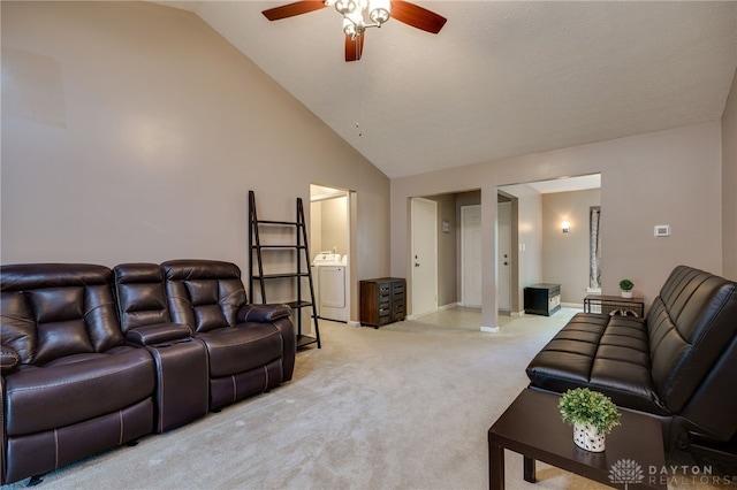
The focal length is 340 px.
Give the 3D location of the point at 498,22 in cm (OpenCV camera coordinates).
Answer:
(105, -181, 276)

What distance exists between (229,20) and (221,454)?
12.2ft

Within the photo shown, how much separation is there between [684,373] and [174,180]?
384 cm

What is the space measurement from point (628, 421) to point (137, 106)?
400 centimetres

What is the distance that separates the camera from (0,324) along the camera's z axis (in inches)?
79.3

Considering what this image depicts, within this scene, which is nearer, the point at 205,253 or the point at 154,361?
the point at 154,361

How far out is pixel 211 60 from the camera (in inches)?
137

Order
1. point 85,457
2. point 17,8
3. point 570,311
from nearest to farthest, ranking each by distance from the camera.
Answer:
point 85,457
point 17,8
point 570,311

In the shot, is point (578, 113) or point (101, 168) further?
point (578, 113)

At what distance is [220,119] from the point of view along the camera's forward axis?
354 cm

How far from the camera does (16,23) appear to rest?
2426 millimetres

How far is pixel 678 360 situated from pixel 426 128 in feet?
11.5

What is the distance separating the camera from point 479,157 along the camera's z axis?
186 inches

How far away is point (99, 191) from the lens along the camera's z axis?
277 centimetres

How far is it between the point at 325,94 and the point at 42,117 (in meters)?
2.60

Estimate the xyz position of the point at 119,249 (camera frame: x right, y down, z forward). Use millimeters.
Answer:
(-2099, 34, 2865)

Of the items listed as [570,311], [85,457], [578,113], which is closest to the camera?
[85,457]

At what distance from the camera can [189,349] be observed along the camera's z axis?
2.27 metres

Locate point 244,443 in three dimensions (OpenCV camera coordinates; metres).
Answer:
(-0.75, 1.20, 2.05)

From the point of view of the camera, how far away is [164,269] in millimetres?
2881

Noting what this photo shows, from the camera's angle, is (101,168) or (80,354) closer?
(80,354)

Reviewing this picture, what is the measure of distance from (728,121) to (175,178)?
16.4ft

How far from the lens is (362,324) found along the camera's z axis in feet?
17.0
